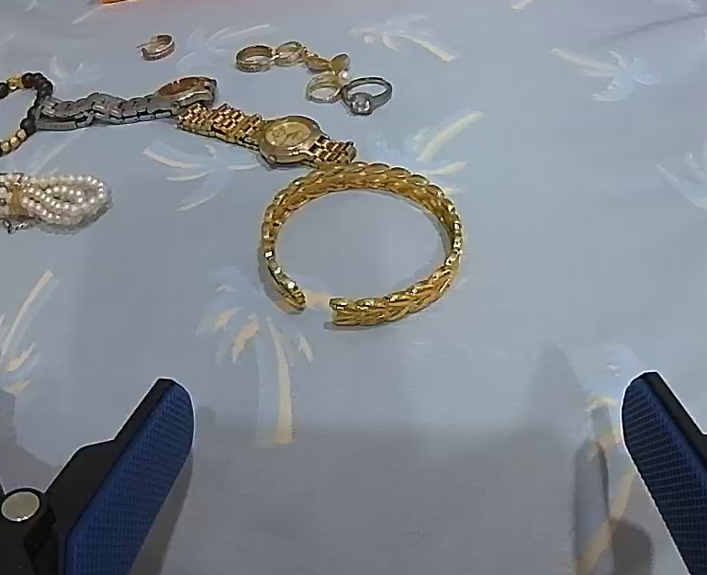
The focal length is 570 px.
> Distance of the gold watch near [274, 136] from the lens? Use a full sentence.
Judging by eye, the gold watch near [274, 136] is 0.198 meters from the camera.
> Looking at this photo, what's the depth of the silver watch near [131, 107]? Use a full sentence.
The camera sees the silver watch near [131, 107] at a depth of 0.225 meters.
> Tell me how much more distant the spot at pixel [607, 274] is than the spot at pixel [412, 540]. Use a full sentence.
The front-to-back separation from the spot at pixel [412, 540] back to the spot at pixel [607, 274] is 0.037 meters.
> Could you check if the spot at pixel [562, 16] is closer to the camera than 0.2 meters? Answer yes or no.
no
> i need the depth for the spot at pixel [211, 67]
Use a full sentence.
The distance between the camera and the spot at pixel [211, 67] comes out to 0.244 meters.
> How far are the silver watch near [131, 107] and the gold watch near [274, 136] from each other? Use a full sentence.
The direct distance between the silver watch near [131, 107] and the gold watch near [274, 136] works out to 0.077 meters.
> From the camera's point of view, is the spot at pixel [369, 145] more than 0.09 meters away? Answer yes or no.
yes
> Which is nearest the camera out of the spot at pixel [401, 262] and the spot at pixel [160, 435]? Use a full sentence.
Of the spot at pixel [160, 435] and the spot at pixel [401, 262], the one nearer the lens is the spot at pixel [160, 435].
